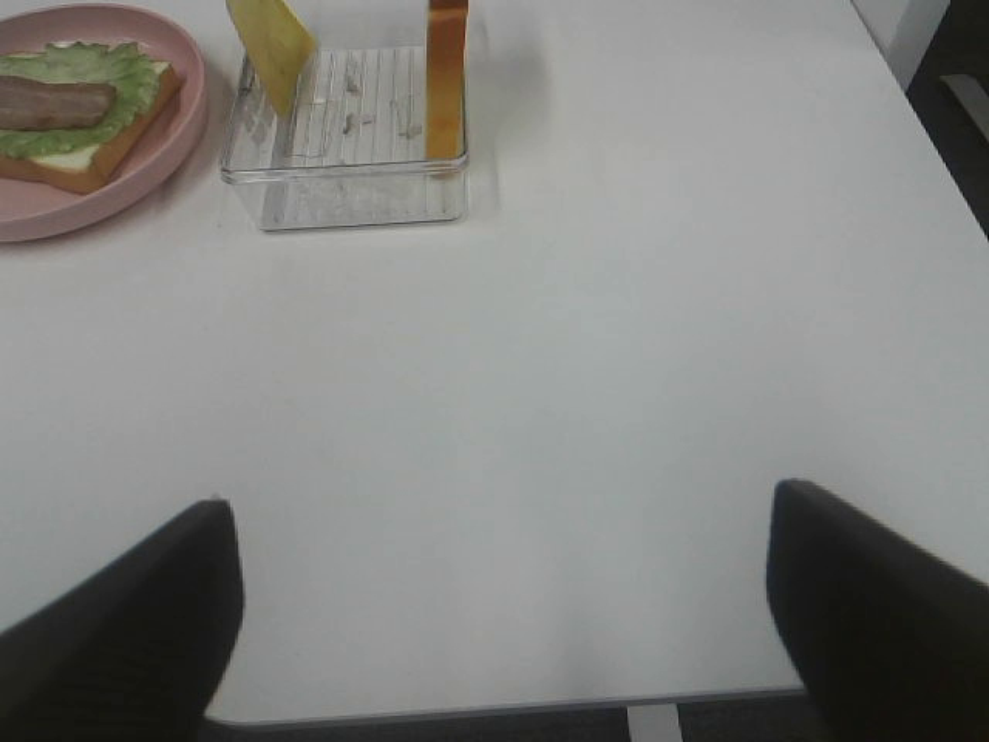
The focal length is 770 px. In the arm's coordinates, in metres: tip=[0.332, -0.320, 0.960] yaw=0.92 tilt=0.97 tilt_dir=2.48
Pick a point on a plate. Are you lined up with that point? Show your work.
Plate: at (36, 209)
Where the gripper would land, going straight down: below the image
Offset right in the image ≈ -0.251 m
Offset up in the image ≈ 0.279 m
Image right, in the arm's axes = (cos(yaw), sin(yaw)) = (cos(0.92), sin(0.92)) = (0.606, 0.796)
Image up, in the arm's axes = (-sin(yaw), cos(yaw)) = (-0.796, 0.606)
Move = offset right × image right + offset up × image up = -0.251 × (0.606, 0.796) + 0.279 × (-0.796, 0.606) = (-0.374, -0.031) m
New position = tip + move = (0.332, -0.320) + (-0.374, -0.031) = (-0.042, -0.351) m
Distance to move = √((-0.374)² + (-0.031)²) = 0.375 m
Lined up (within 0.02 m)? 0.375 ≥ 0.02, so no
